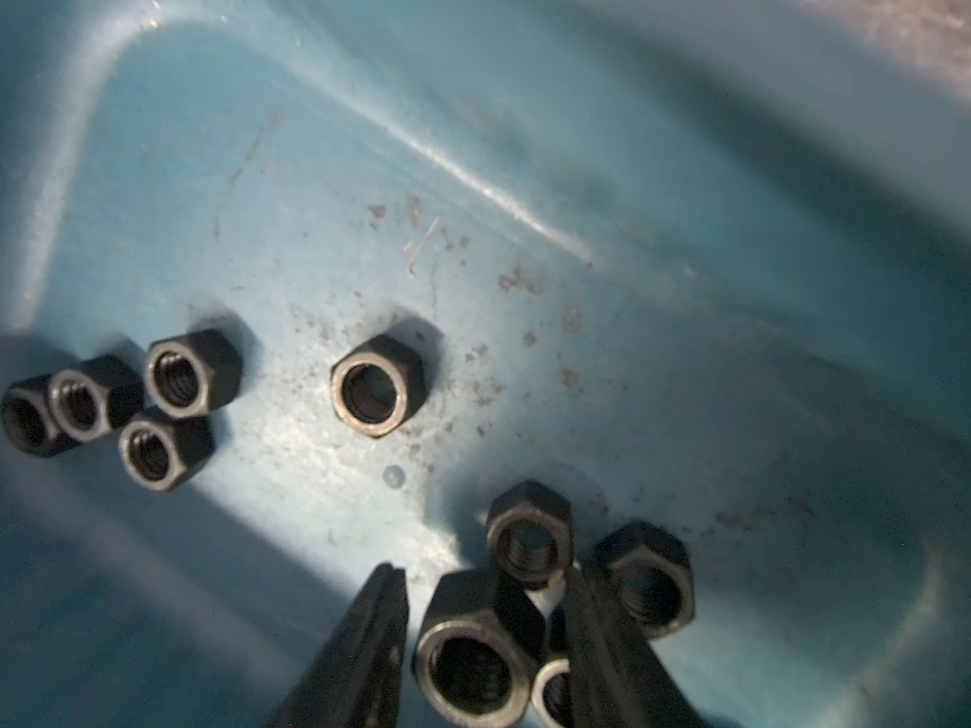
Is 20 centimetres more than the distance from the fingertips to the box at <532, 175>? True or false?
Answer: true
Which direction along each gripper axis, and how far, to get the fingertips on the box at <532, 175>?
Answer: right: 0.9 centimetres; up: 7.6 centimetres; forward: 2.7 centimetres
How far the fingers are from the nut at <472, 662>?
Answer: 1.4 centimetres
